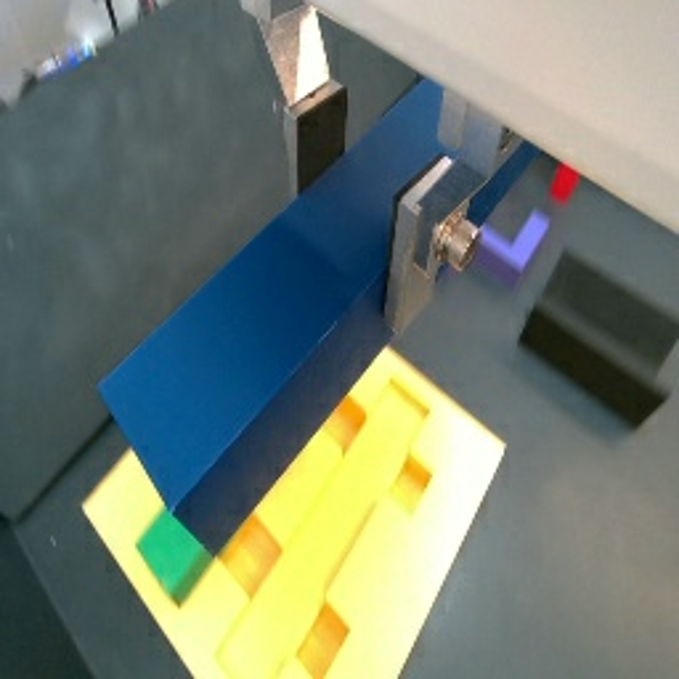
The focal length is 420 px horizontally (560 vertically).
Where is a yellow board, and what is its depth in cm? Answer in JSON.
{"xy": [457, 446], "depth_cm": 32.5}
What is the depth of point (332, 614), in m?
0.30
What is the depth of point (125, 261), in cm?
39.9
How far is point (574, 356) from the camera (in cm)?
38.8
